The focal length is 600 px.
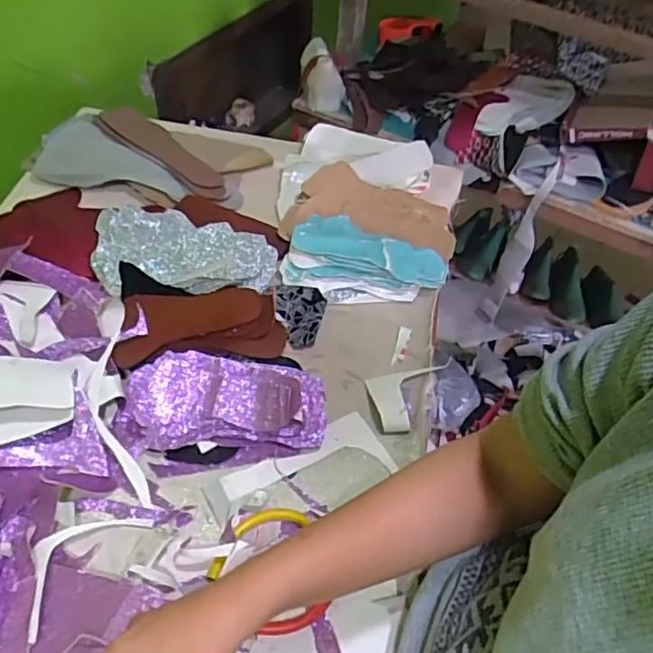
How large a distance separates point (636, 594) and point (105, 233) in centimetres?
67.3

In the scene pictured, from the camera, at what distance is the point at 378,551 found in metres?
0.399

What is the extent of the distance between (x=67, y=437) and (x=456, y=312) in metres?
1.391

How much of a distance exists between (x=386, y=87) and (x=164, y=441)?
0.927 meters

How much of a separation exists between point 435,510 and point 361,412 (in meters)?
0.255

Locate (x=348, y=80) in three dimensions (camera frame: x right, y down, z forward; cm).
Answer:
(4.9, -54.0, 132.4)

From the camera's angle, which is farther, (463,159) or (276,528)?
(463,159)

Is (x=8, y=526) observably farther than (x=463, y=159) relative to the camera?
No

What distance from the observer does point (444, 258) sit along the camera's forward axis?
0.790 metres

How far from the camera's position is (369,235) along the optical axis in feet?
2.624

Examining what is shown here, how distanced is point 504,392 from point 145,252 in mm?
1138

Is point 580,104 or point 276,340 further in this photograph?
point 580,104

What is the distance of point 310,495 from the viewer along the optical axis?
595 mm

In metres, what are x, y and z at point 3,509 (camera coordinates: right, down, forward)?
(-0.297, 0.168, 0.555)

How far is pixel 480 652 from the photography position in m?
0.384

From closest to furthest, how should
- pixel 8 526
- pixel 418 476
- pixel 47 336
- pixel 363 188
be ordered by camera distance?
1. pixel 418 476
2. pixel 8 526
3. pixel 47 336
4. pixel 363 188

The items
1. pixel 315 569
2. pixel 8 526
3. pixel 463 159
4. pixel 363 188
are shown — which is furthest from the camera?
pixel 463 159

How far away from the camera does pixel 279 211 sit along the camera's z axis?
0.864m

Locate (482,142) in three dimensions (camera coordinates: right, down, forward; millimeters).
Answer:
(299, -353, 1154)

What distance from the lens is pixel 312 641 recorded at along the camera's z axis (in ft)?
1.672

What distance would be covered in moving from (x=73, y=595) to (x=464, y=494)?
33.0 centimetres

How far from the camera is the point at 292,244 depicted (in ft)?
2.511

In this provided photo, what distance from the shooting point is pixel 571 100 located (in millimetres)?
1233
